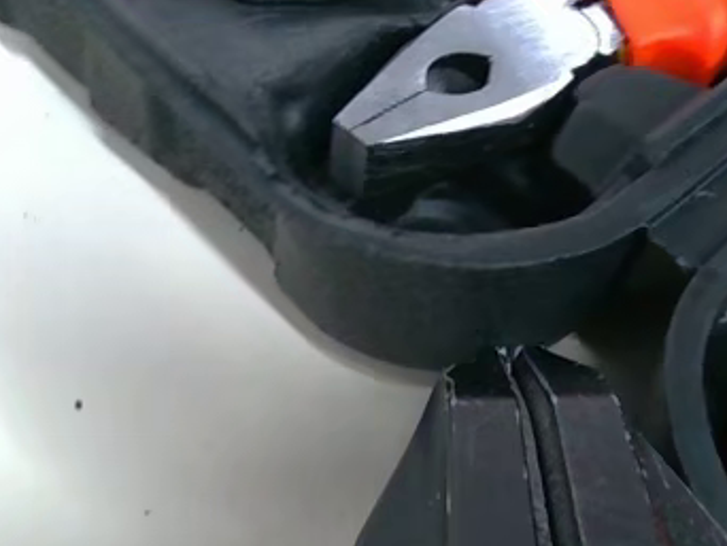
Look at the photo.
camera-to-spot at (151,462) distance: 10 cm
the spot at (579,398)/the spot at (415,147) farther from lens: the spot at (415,147)
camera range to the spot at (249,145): 10 cm
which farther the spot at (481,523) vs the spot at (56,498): the spot at (56,498)
